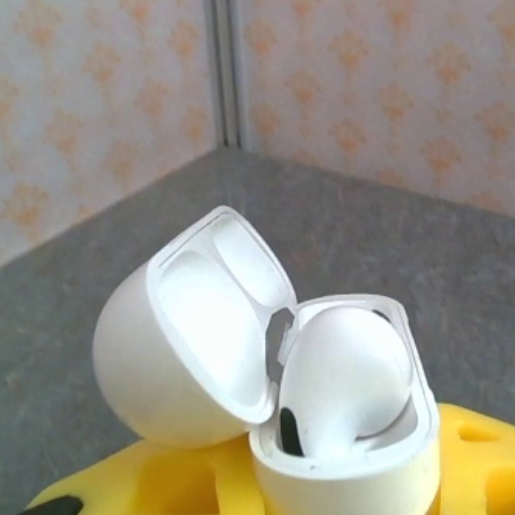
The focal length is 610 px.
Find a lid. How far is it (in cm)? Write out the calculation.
Location: (181, 330)
Endpoints: (141, 266), (264, 419)
Span in the image = √((264 − 141)² + (419 − 266)²) = 196 px
Physical span ≈ 2.0 cm
Depth = focal length × physical span / span in the image = 610 × 2.0 / 196 = 6.2 cm
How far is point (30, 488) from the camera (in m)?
0.404
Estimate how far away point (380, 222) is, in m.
0.718
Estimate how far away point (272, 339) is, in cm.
8.1
